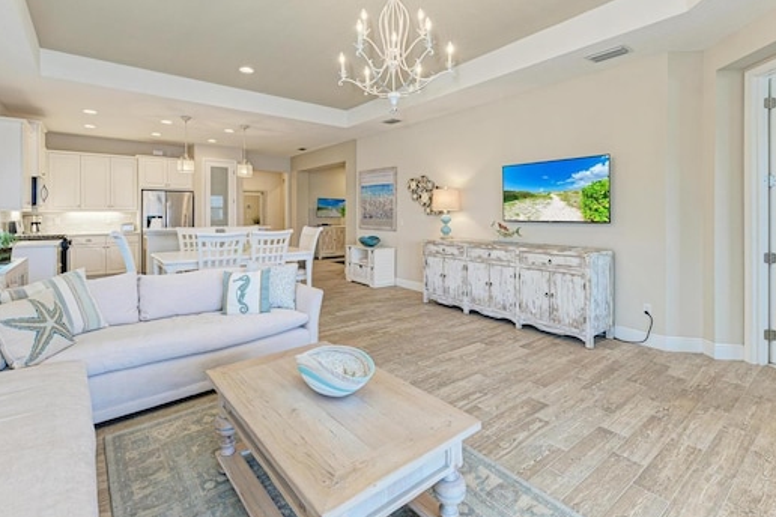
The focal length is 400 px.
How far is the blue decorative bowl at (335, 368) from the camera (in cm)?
181.6
